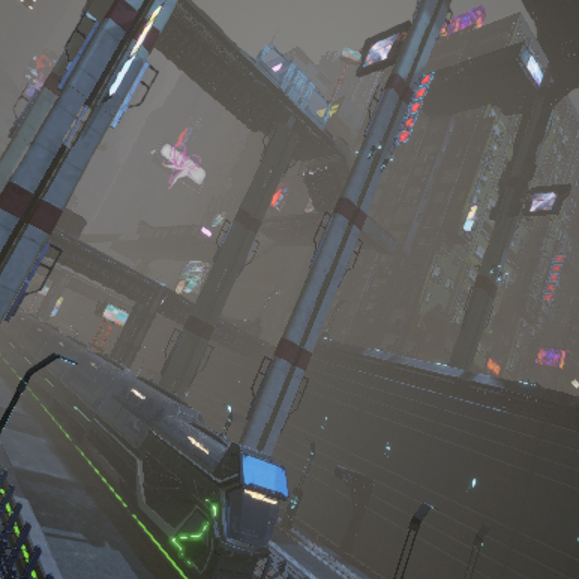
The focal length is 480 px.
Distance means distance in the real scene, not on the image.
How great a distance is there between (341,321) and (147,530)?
39389 mm

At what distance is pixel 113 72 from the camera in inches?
753

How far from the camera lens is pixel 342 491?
35277 millimetres

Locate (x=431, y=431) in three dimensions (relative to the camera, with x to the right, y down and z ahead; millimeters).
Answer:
(9048, 9248, 32973)

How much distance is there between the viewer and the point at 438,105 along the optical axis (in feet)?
168

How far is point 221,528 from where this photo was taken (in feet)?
56.8

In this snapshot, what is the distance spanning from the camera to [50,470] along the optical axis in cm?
2431

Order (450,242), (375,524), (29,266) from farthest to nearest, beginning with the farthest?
(450,242) > (375,524) > (29,266)

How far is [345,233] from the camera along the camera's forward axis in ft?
95.1

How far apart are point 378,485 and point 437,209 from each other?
3378 centimetres

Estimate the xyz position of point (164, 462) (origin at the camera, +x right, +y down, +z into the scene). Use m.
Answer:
(-5.63, 7.65, 20.91)

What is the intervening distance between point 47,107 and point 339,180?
2688 centimetres

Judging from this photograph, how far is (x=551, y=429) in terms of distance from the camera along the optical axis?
2856 cm

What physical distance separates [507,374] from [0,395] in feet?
191

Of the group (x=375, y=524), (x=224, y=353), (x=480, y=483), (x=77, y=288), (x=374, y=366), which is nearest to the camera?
(x=480, y=483)

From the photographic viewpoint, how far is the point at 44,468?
24.1m

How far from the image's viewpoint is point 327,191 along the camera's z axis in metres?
45.7

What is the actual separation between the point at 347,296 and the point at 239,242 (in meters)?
24.8

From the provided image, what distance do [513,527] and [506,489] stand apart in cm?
187

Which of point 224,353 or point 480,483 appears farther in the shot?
point 224,353

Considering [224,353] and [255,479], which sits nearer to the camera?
[255,479]

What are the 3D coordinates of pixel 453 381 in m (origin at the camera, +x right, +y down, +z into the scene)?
(10.82, 6.17, 34.02)

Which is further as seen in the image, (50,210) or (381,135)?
(381,135)
